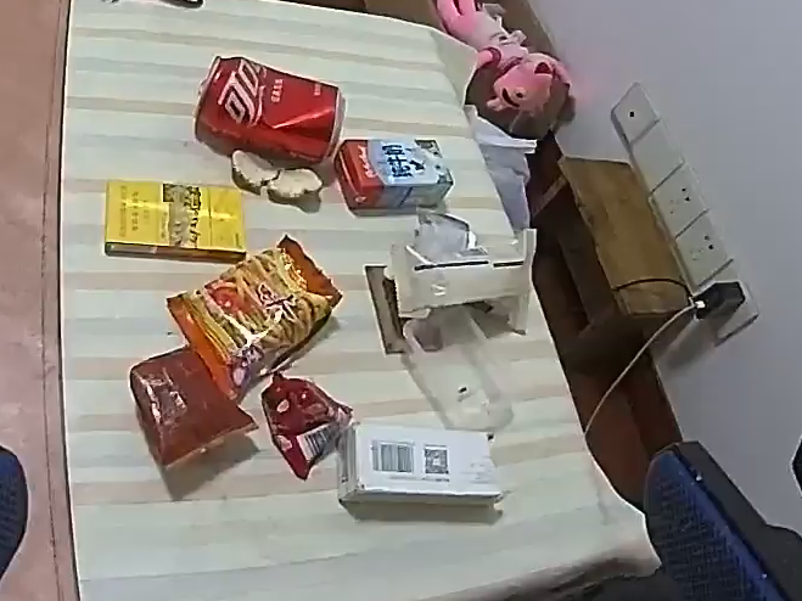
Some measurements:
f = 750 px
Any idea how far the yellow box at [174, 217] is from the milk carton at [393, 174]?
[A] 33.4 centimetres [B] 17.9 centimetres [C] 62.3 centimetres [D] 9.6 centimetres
[B] 17.9 centimetres
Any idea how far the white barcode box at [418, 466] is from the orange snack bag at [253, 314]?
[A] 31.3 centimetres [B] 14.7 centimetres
[B] 14.7 centimetres
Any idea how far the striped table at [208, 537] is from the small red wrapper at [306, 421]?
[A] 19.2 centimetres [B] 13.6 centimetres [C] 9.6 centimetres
[C] 9.6 centimetres
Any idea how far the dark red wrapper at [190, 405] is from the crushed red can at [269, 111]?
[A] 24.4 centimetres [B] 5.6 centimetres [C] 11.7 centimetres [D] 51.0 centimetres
[A] 24.4 centimetres
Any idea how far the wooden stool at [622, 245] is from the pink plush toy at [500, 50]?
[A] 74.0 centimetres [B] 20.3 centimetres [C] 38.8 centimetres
[C] 38.8 centimetres
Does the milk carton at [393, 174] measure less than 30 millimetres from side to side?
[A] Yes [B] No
[B] No
